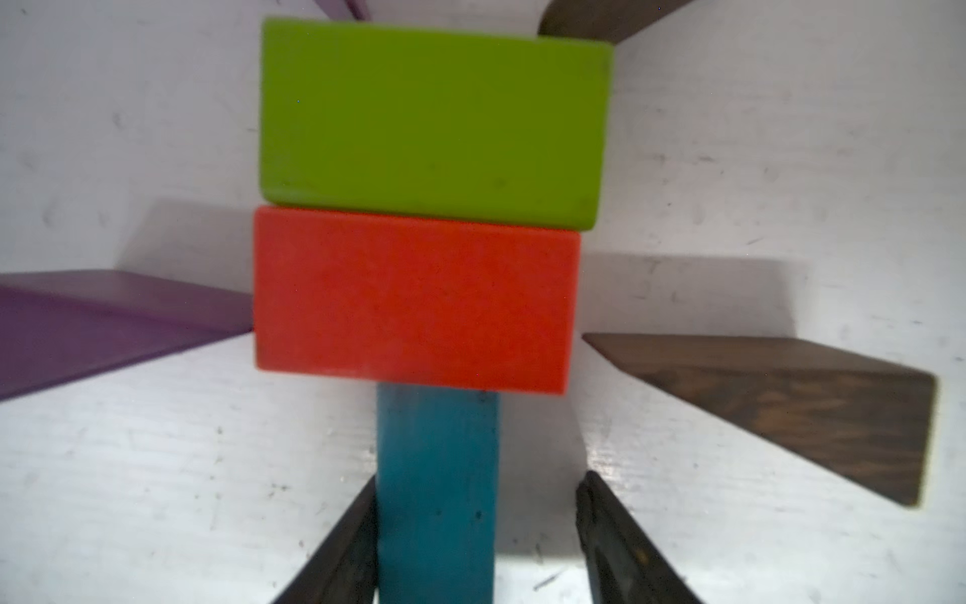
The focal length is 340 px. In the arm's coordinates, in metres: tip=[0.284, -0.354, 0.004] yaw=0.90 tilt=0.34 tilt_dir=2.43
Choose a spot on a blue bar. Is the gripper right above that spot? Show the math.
Blue bar: pixel (436, 497)
Spot straight below the gripper: (481, 487)
Error right in the image: about -0.009 m
Error up in the image: about 0.010 m, after correcting for the viewing angle (in raw pixels, the point is below the landing spot)
Image right, in the arm's axes = (cos(yaw), sin(yaw)) = (cos(0.90), sin(0.90)) = (0.622, 0.783)
Image up, in the arm's axes = (-sin(yaw), cos(yaw)) = (-0.783, 0.622)
Move = error right * image right + error up * image up = -0.009 * (0.622, 0.783) + 0.010 * (-0.783, 0.622) = (-0.013, -0.001) m
New position = tip + move = (0.284, -0.354) + (-0.013, -0.001) = (0.271, -0.355) m
Length of the move = sqrt((-0.013)^2 + (-0.001)^2) = 0.013 m
Lined up (within 0.02 m)? 0.013 < 0.02, so yes
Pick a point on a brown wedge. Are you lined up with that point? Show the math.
Brown wedge: pixel (810, 413)
Spot straight below the gripper: (481, 487)
Error right in the image: about 0.055 m
Error up in the image: about 0.036 m
Image right, in the arm's axes = (cos(yaw), sin(yaw)) = (cos(0.90), sin(0.90)) = (0.622, 0.783)
Image up, in the arm's axes = (-sin(yaw), cos(yaw)) = (-0.783, 0.622)
Move = error right * image right + error up * image up = 0.055 * (0.622, 0.783) + 0.036 * (-0.783, 0.622) = (0.006, 0.065) m
New position = tip + move = (0.284, -0.354) + (0.006, 0.065) = (0.290, -0.289) m
Length of the move = sqrt(0.006^2 + 0.065^2) = 0.065 m
Lined up (within 0.02 m)? 0.065 >= 0.02, so no
